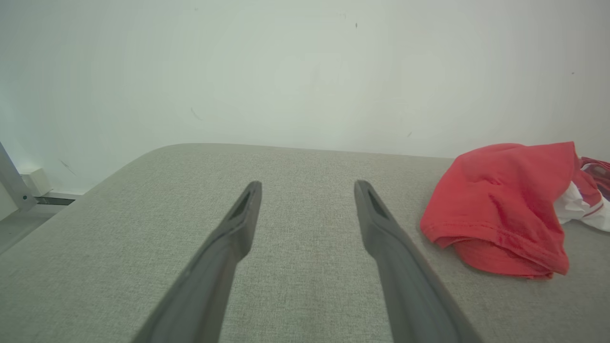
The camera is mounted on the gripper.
Prompt: how far apart the spot at x=448, y=123 and the garment at x=505, y=209
Report lengths in millimetres.
Response: 470

Prompt: Looking at this photo, what's the depth of the garment at x=505, y=209 (millimetres)?
Response: 216

Prompt: What's the depth to the spot at x=155, y=248 (millimetres)?
Response: 230

Prompt: From the spot at x=384, y=180, how far is the spot at x=155, y=248 (millimetres)?
Response: 313

Prompt: Does the spot at x=448, y=123 lie farther from the camera than the spot at x=401, y=164?
Response: yes

Prompt: For the log: distance between the spot at x=60, y=196 and the spot at x=334, y=190 (millimetres)?
Response: 935

